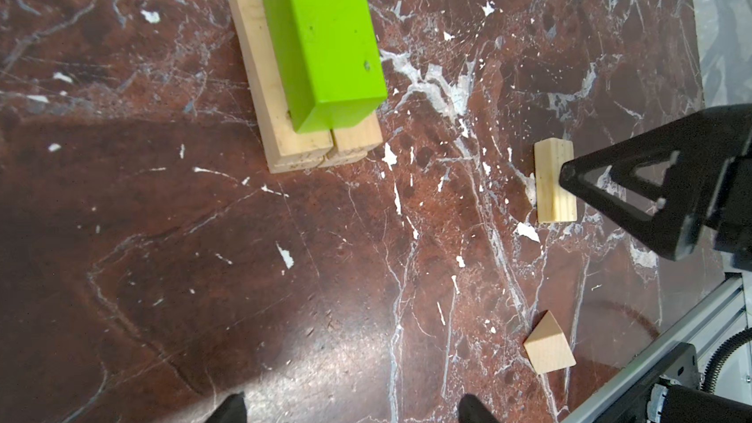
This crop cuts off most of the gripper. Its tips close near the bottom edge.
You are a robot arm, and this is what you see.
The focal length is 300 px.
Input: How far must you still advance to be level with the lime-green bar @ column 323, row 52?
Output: Around 53 mm.
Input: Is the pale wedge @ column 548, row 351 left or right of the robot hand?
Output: Right.
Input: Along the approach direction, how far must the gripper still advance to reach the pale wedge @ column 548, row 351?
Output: Around 104 mm.
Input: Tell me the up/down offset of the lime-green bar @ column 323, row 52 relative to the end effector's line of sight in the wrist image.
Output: 96 mm up.
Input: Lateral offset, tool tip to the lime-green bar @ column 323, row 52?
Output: 9 mm to the left.
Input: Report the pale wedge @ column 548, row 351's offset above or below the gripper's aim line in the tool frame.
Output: 81 mm down.
